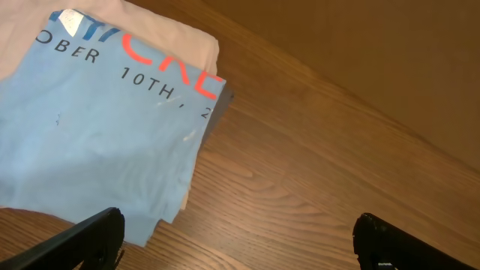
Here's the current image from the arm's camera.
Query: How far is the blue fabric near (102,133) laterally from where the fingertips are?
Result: Something like 0.152 m to the left.
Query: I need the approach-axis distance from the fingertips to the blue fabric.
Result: Something like 0.169 m.
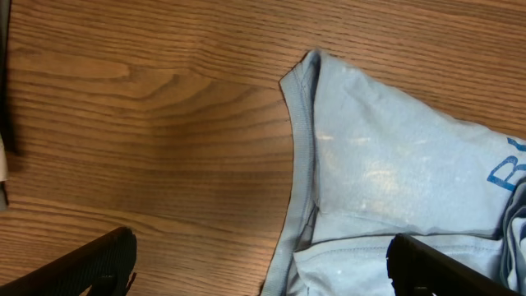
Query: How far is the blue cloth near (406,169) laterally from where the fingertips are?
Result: Something like 0.116 m to the right.
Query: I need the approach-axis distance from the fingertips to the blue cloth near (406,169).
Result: Something like 0.116 m.
